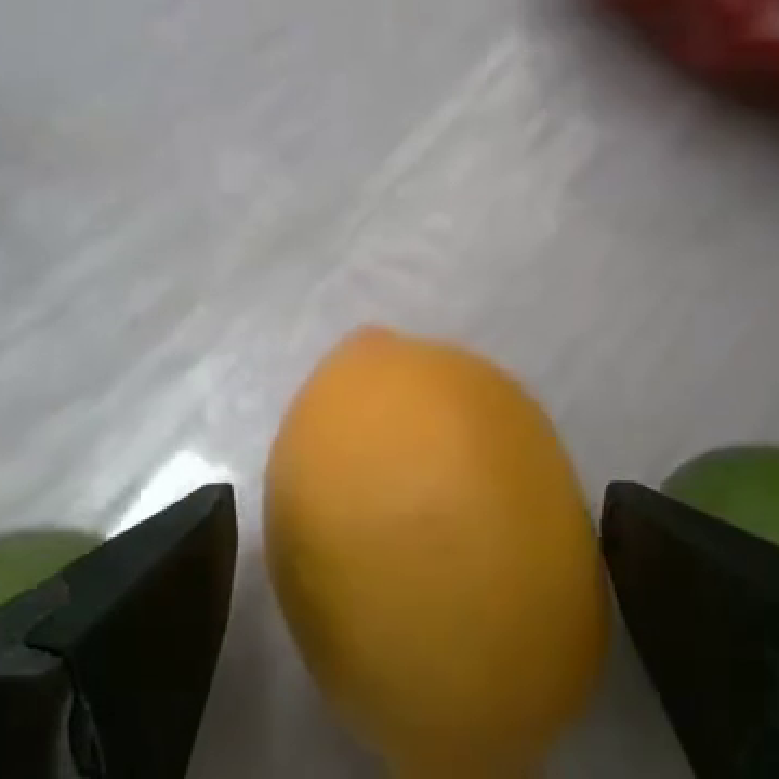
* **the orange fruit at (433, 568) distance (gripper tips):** 1.6 cm
